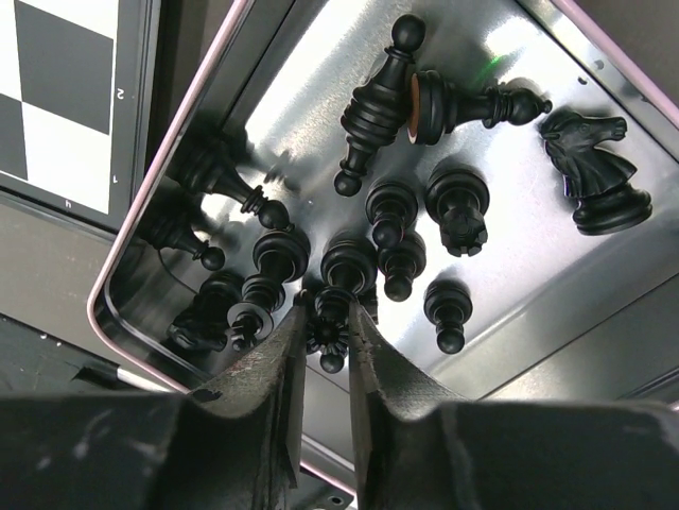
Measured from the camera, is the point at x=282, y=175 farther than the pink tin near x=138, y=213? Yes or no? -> yes
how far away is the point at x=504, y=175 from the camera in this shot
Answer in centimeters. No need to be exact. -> 16 cm
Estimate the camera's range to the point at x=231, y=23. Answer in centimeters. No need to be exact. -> 10 cm
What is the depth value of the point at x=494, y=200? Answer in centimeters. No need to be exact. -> 17 cm
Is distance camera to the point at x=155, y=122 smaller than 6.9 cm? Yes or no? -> no
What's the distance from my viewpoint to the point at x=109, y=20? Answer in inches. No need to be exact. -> 5 in
